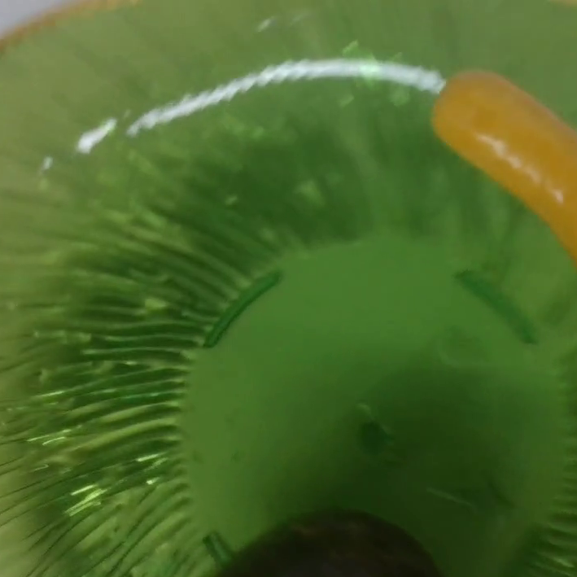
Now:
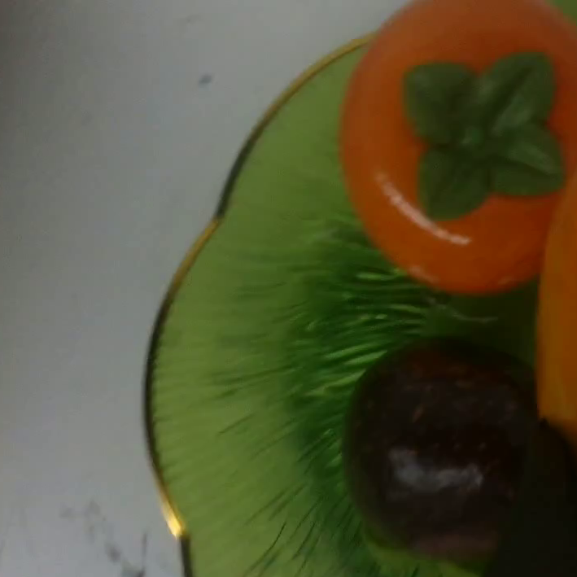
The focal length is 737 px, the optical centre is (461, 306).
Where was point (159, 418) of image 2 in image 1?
out of view
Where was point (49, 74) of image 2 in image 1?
out of view
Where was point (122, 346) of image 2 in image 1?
out of view
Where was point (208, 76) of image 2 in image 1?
out of view
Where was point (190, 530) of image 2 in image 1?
out of view
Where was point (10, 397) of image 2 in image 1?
out of view
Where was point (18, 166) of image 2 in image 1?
out of view
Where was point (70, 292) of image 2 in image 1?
out of view
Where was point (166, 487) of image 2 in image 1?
out of view
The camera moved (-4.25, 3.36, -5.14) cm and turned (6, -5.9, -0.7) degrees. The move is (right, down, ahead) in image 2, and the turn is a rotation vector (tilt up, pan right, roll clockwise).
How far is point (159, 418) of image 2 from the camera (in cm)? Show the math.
Match in image 1: out of view, so can't triangulate
Depth ≈ 21.8 cm
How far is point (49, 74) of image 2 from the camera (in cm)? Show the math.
Match in image 1: out of view, so can't triangulate
Depth ≈ 29.6 cm
